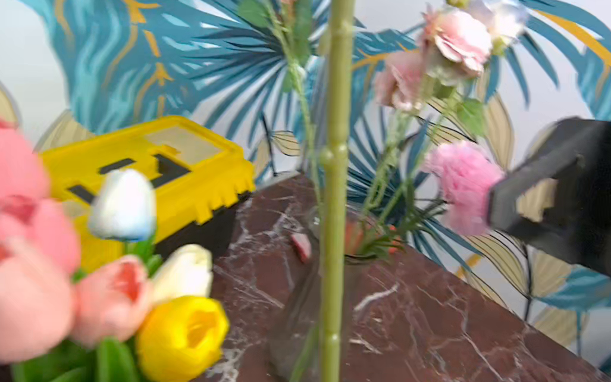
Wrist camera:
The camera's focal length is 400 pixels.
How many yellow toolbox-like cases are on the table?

There is one yellow case.

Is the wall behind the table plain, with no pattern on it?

No, it is covered in a colourful leafy pattern.

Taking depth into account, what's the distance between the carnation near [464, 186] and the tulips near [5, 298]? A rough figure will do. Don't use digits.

twenty-six centimetres

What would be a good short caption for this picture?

Flowers and a vase on a marbled table

